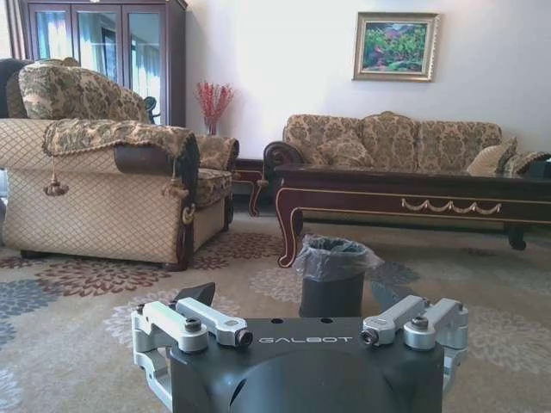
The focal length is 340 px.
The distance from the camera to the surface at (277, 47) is 3.442 m.
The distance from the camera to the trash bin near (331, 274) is 1.090 m.
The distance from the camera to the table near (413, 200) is 1.575 m.
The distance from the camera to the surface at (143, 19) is 3.159 m.
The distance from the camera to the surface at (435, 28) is 3.239 m.
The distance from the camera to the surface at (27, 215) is 1.563 m.
